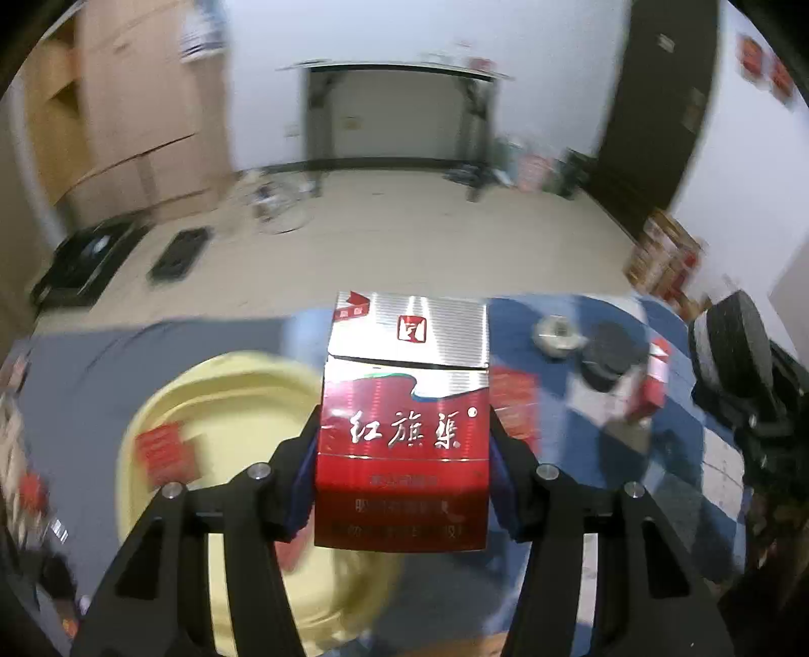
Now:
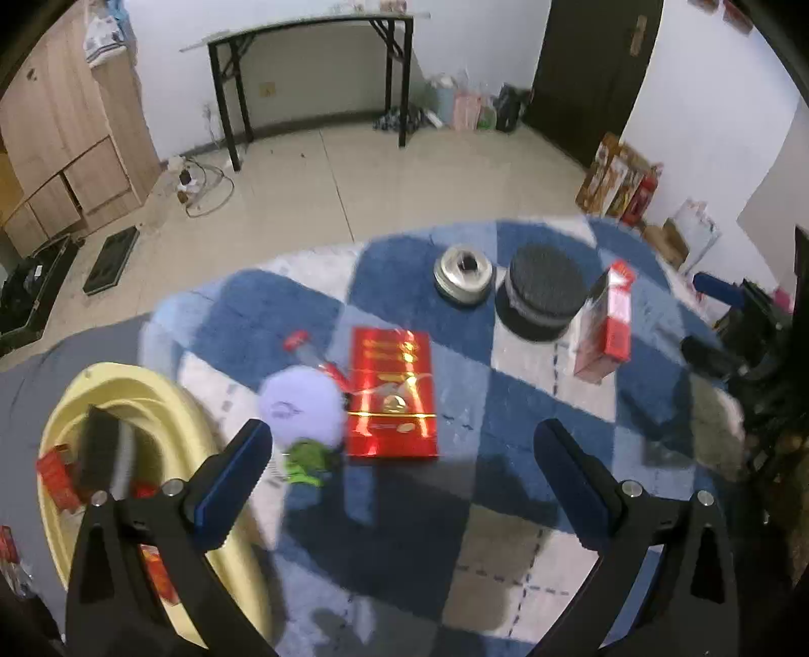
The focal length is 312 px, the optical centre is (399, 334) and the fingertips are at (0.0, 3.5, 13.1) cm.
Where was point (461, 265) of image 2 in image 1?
[557, 331]
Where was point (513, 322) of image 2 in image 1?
[588, 376]
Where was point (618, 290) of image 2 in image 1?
[656, 357]
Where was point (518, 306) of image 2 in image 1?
[595, 366]
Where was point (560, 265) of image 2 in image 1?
[622, 339]
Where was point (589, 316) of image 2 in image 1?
[634, 376]
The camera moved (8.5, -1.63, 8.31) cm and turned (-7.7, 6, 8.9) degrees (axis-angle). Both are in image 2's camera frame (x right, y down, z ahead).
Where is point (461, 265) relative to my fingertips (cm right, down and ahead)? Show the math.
Same point in image 1: (557, 331)
Lens distortion: too large to triangulate
Depth by eye ~ 23.7 cm
Right of the camera ~ 4.9 cm
Down from the camera ~ -5.4 cm
Offset = (right, down, depth) - fingertips = (4.9, -5.4, 23.7) - (0.0, 3.5, 13.1) = (4.9, -8.9, 10.6) cm
If I closed now, would that point be between the fingertips? no
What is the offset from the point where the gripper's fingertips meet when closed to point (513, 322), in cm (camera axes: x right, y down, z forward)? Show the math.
Same point in image 1: (588, 376)
Lens distortion: too large to triangulate
Depth by eye ~ 23.7 cm
Right of the camera ~ 9.1 cm
Down from the camera ~ -1.0 cm
Offset = (right, down, depth) - fingertips = (9.1, -1.0, 23.7) - (0.0, 3.5, 13.1) = (9.1, -4.5, 10.6) cm
If I closed now, would that point be between the fingertips? no
